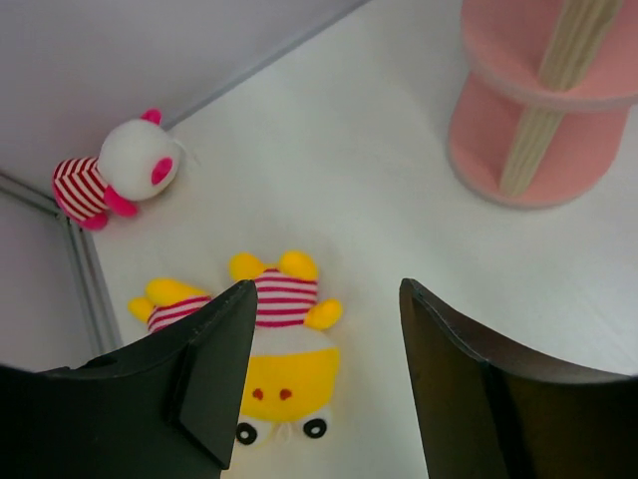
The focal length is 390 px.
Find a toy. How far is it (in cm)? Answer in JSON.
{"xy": [136, 165], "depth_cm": 50.9}
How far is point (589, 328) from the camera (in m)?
0.385
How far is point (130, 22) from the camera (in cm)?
50.0
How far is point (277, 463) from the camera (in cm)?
41.5
